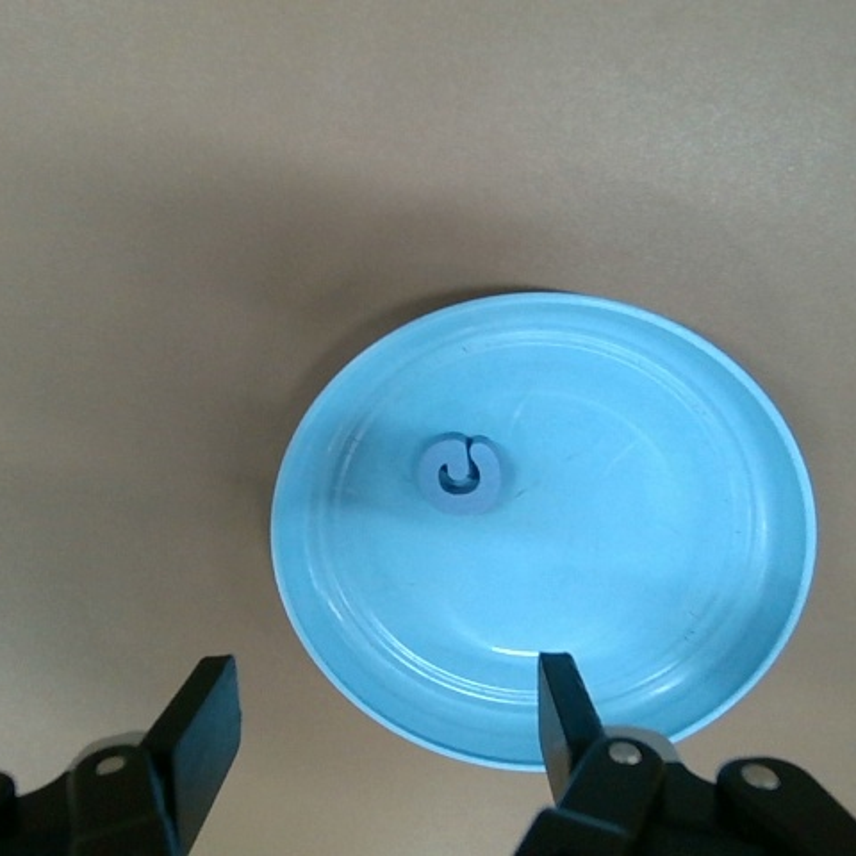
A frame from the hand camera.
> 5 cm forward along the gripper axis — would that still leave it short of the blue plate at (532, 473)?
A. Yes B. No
A. Yes
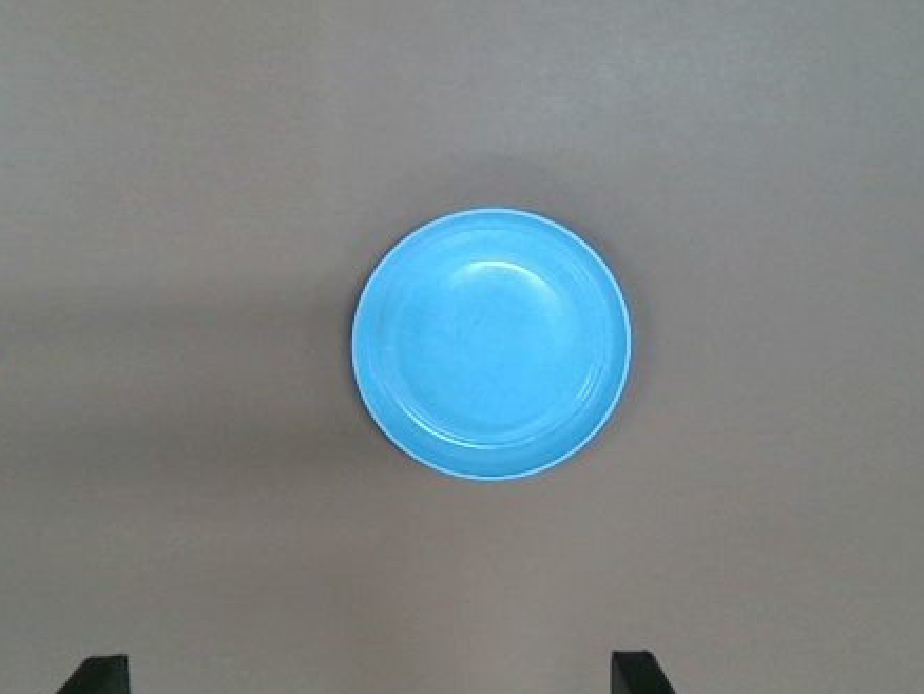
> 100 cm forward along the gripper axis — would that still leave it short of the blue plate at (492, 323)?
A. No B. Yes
A. No
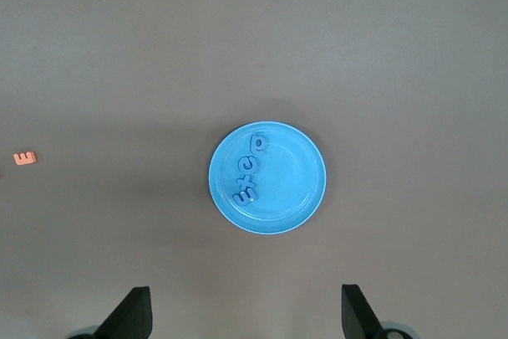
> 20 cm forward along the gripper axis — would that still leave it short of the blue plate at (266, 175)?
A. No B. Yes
B. Yes
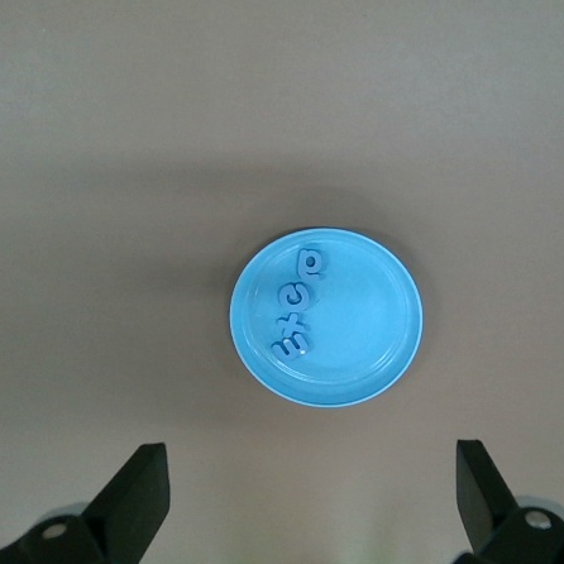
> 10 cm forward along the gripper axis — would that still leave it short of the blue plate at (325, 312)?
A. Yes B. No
A. Yes
